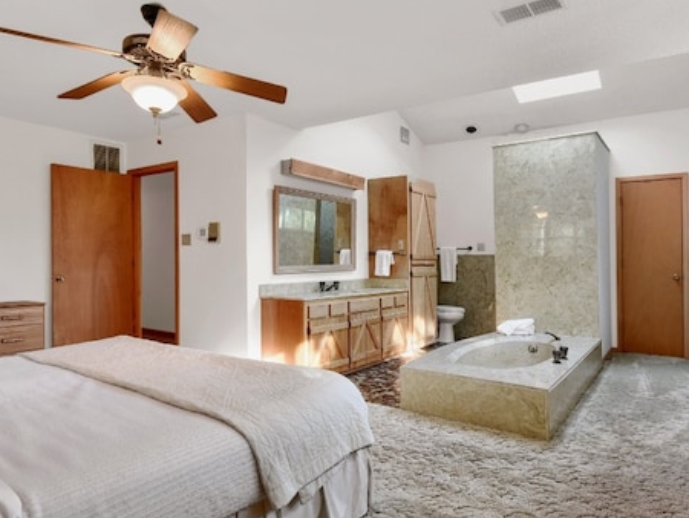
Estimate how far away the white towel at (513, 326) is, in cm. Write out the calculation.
Opposite edges: (496, 327), (535, 327)
Actual size ≈ 39.7 cm
Size in the image = 535 − 496 = 39 px
Focal length ≈ 480 px
Depth = focal length × actual size / size in the image = 480 × 39.7 / 39 = 488.6 cm
